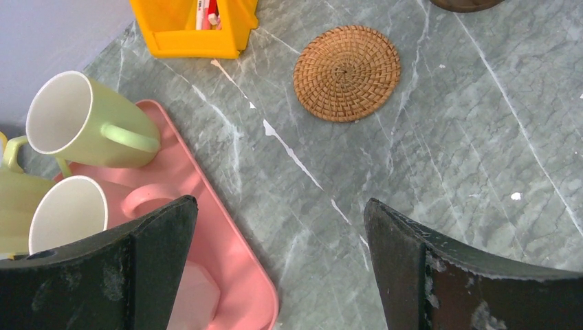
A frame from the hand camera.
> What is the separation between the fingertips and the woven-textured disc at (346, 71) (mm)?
about 198 mm
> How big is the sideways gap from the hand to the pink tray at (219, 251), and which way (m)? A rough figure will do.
left: 0.07 m
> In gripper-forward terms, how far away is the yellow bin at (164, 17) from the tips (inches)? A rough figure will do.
about 11 in
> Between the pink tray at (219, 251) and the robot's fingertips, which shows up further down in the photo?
the pink tray at (219, 251)
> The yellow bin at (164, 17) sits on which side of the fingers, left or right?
left
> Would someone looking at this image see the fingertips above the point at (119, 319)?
yes
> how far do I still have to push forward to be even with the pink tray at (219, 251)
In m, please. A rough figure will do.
about 0.04 m
